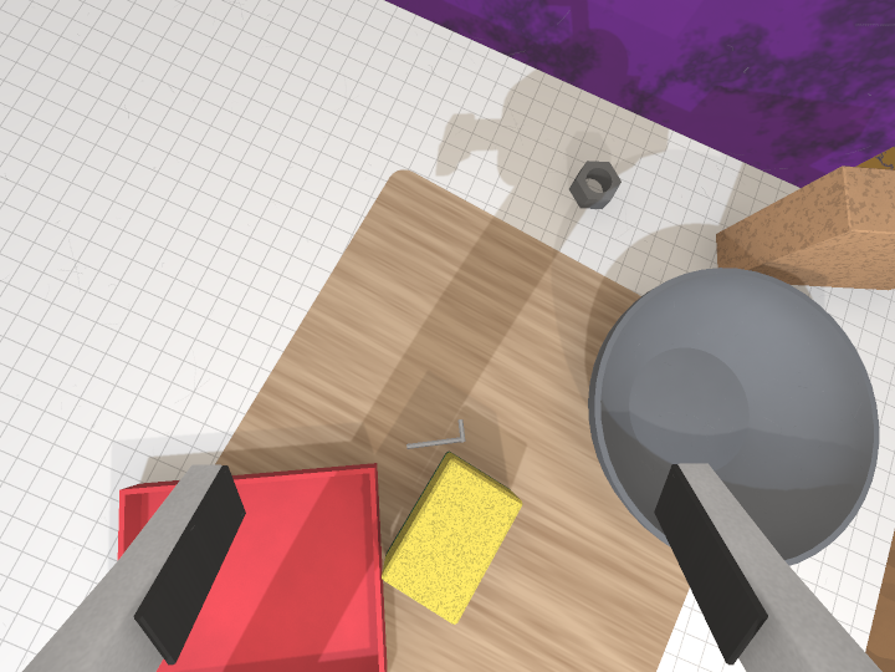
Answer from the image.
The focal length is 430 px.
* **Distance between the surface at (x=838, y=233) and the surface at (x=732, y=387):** 130 mm
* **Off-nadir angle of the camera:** 9 degrees
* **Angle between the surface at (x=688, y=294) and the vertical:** 35 degrees
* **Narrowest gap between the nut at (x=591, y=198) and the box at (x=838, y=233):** 94 mm
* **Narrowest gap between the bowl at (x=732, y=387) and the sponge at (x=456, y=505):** 56 mm
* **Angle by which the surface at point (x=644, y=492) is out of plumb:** 52 degrees
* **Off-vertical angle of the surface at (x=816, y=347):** 25 degrees
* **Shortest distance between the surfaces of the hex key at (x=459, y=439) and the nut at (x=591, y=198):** 196 mm
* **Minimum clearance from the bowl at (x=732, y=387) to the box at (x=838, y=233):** 14 mm
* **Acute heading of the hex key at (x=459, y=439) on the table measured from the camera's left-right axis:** 7 degrees
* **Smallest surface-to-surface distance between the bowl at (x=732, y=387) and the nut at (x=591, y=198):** 82 mm
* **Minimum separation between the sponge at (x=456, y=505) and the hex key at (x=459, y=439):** 5 mm
